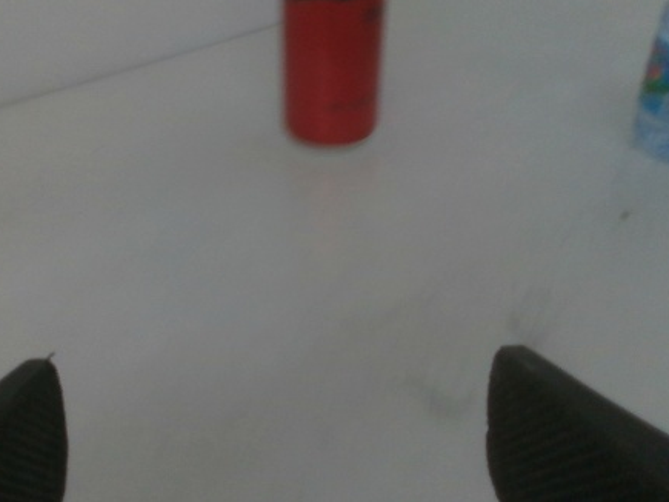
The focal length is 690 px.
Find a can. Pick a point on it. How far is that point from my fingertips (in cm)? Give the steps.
Where the fingertips would meet: pixel (278, 399), depth ~ 11.9 cm
Can: pixel (332, 43), depth ~ 36.2 cm
Forward = object depth - fingertip depth = 36.2 - 11.9 = 24.3 cm
Right of the fingertips ~ 3.6 cm
Down from the fingertips ~ -12.6 cm
Total distance = sqrt(forward**2 + right**2 + down**2) = sqrt(24.3**2 + 3.6**2 + (-12.6)**2) = 27.6 cm
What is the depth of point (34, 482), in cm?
10.6
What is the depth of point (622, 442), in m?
0.083
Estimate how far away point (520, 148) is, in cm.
39.2
